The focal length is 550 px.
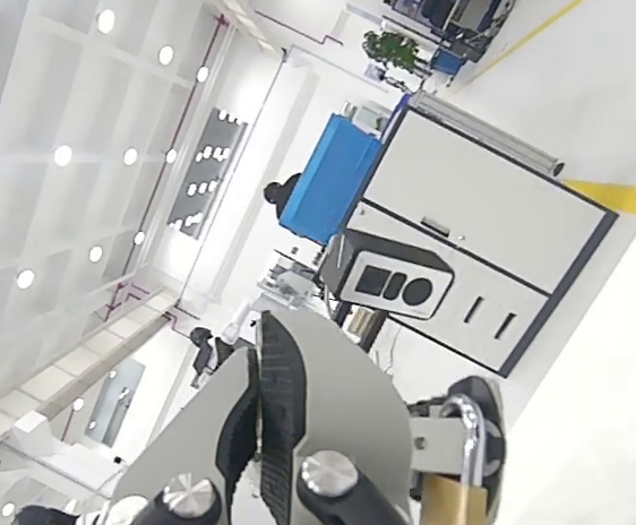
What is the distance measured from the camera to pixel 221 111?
6.40 m

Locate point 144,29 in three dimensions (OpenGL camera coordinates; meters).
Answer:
(-1.657, 2.262, -5.361)

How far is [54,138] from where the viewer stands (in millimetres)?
4508

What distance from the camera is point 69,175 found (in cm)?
501.2

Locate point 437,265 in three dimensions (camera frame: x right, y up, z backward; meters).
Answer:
(0.067, -0.002, -0.314)

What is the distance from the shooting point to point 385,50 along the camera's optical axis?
249.15 inches

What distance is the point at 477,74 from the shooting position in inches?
247.64

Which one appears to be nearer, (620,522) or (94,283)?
(620,522)

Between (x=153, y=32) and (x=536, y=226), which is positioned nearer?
(x=536, y=226)

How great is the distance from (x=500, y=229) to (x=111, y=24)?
13.767 feet

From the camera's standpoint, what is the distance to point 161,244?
6.35 metres

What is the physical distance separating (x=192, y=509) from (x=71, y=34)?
195.89 inches

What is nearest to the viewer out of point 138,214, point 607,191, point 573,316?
point 573,316

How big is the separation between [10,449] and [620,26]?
19.386 feet

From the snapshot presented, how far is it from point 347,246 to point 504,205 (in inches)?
79.41

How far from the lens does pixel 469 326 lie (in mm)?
2273

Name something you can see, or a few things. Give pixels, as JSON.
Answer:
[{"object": "padlock", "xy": [452, 506]}]

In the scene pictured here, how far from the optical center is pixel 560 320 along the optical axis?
2.17m
